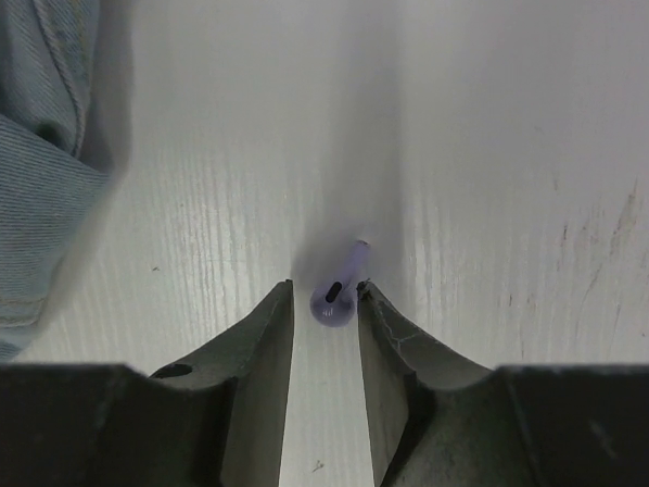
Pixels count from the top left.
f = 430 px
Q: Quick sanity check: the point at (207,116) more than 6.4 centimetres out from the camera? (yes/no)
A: yes
